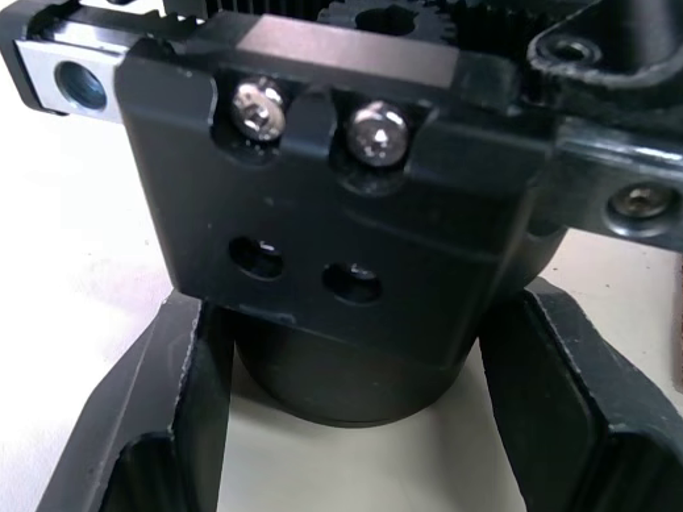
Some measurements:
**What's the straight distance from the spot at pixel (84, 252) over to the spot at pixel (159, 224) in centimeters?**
6.7 cm

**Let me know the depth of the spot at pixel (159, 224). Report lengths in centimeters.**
6.1 cm

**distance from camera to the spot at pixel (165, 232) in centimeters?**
6.1 cm

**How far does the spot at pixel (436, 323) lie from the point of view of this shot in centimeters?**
6.0 cm

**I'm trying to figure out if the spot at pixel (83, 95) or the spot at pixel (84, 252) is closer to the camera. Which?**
the spot at pixel (83, 95)

